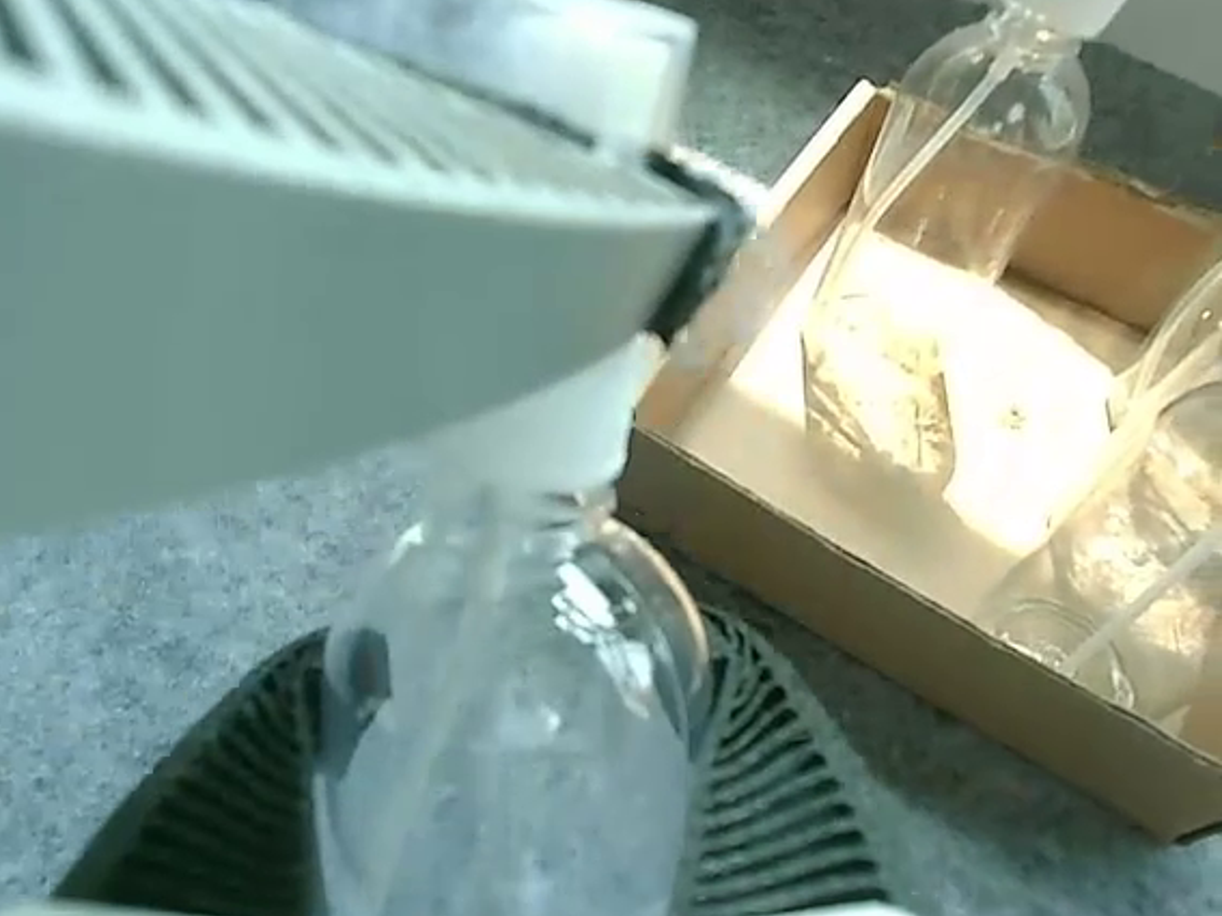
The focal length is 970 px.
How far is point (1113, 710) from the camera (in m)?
0.19
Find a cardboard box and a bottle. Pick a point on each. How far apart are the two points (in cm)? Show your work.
Cardboard box: pixel (1119, 272), depth: about 28.6 cm
Bottle: pixel (516, 699), depth: about 9.6 cm
Gap across the image: about 18.5 cm
Depth gap = 28.6 - 9.6 = 19.0 cm
Straight-line distance = sqrt(gap across the image^2 + depth gap^2) = sqrt(18.5^2 + 19.0^2) = 26.5 cm
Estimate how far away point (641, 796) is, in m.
0.10
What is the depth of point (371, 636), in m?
0.10
